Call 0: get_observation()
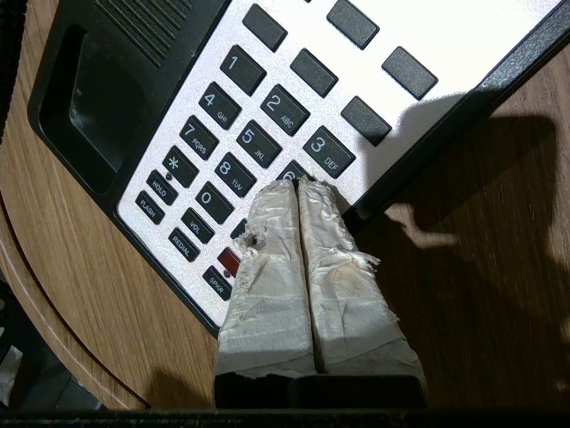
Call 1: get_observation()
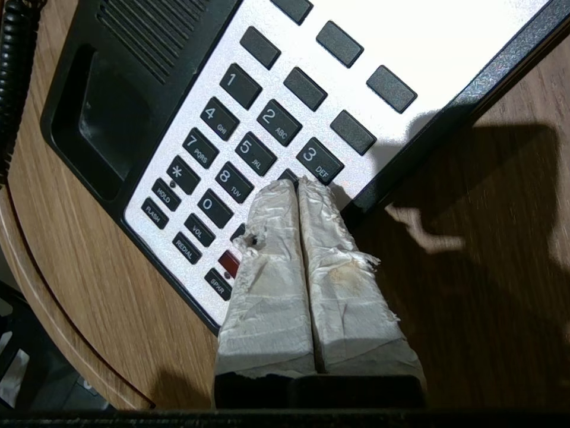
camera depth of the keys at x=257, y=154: 14.6 cm
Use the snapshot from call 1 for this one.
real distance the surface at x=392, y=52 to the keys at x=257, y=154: 5.8 cm
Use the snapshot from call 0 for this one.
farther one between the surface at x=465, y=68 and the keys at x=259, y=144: the keys at x=259, y=144
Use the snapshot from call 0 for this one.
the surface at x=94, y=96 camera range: 17.2 cm
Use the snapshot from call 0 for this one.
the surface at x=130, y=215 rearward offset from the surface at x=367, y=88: 5.5 cm
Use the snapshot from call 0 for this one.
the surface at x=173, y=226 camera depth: 16.1 cm
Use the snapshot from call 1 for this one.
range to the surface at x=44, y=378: 44.7 cm
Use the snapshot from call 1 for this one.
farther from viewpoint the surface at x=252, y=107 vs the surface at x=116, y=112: the surface at x=116, y=112
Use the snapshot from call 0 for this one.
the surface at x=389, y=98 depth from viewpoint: 11.4 cm
